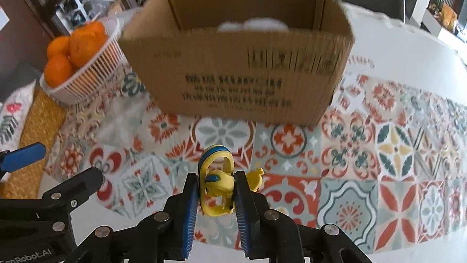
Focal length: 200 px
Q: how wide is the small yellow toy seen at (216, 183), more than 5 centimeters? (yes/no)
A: no
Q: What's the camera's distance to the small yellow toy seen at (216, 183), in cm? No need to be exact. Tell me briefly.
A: About 10 centimeters from the camera.
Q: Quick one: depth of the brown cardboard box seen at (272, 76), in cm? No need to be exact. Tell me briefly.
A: 18 centimeters.
